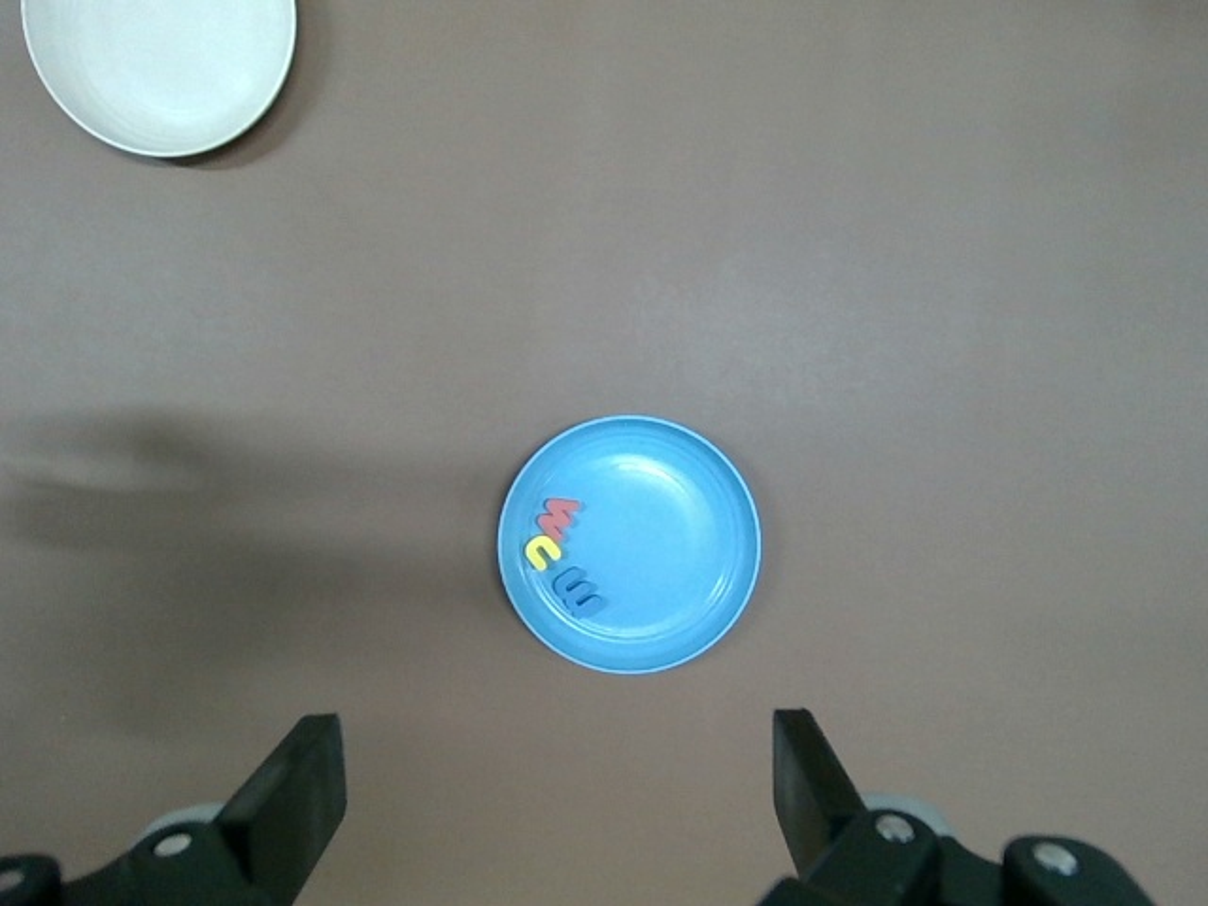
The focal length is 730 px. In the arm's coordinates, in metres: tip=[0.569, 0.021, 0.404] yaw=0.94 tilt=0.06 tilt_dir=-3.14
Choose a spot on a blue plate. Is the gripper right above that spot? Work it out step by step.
Blue plate: at (631, 520)
Where the gripper would land: (608, 498)
Gap right in the image: about 0.017 m
Gap up in the image: about -0.017 m
Image right, in the arm's axes = (cos(yaw), sin(yaw)) = (cos(0.94), sin(0.94)) = (0.590, 0.808)
Image up, in the arm's axes = (-sin(yaw), cos(yaw)) = (-0.808, 0.590)
Move = gap right * image right + gap up * image up = 0.017 * (0.590, 0.808) + (-0.017) * (-0.808, 0.590) = (0.024, 0.004) m
Goal = tip + move = (0.569, 0.021) + (0.024, 0.004) = (0.593, 0.025) m
Length of the move = sqrt(0.024^2 + 0.004^2) = 0.024 m
Lined up (within 0.02 m)? 0.024 >= 0.02, so no
